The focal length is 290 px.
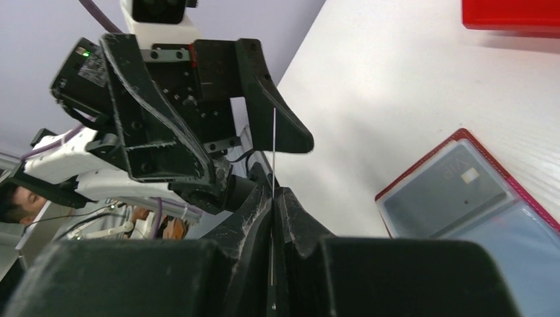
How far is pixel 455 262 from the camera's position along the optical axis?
3.2 centimetres

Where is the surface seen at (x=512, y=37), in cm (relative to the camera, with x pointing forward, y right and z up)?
(23.4, 19.4, 9.9)

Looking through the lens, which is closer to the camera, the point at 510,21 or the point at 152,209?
the point at 510,21

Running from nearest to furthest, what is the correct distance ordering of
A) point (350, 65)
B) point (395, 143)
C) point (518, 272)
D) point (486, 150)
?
point (518, 272), point (486, 150), point (395, 143), point (350, 65)

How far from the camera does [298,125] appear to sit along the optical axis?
21.1cm

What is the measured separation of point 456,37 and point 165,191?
1.403ft

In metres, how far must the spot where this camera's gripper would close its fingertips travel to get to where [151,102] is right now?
0.096

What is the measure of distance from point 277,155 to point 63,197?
0.371 m

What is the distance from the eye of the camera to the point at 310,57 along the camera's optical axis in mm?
575

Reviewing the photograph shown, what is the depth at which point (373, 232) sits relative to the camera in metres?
0.280

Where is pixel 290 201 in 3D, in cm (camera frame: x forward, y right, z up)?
(11.6, 0.5, -1.8)

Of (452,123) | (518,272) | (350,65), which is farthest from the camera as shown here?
(350,65)

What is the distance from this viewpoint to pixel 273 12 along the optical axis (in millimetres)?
638

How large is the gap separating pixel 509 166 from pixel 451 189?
0.134ft

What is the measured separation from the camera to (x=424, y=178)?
24.8 centimetres

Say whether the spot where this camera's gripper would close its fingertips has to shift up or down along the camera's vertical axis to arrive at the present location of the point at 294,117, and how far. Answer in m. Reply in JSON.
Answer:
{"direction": "up", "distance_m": 0.049}

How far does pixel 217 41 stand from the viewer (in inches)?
9.40

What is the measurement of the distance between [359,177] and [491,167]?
0.447 feet

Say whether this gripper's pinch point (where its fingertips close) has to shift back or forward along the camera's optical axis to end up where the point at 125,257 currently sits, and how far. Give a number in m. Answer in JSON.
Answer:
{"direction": "back", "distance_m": 0.117}

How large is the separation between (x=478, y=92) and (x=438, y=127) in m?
0.042

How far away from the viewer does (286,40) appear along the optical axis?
0.671 metres

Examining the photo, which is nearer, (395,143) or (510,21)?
(510,21)

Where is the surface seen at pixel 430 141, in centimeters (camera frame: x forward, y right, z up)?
(26.4, 14.3, 1.5)

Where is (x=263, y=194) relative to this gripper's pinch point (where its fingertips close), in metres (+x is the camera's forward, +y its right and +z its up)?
(-0.020, -0.004, 0.001)

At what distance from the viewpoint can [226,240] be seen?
0.250ft

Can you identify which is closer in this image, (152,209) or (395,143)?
(395,143)
